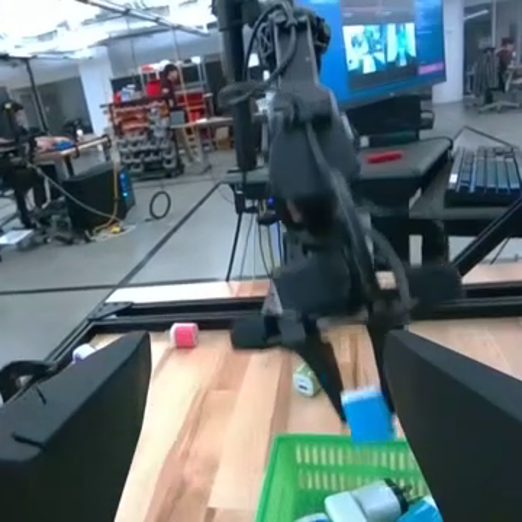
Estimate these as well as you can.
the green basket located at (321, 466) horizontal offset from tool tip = Right 7.0 centimeters
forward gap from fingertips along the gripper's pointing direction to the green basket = 22.4 centimeters
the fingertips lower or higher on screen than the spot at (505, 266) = Lower
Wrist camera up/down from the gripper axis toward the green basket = Down
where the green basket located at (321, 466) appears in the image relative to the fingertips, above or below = Below
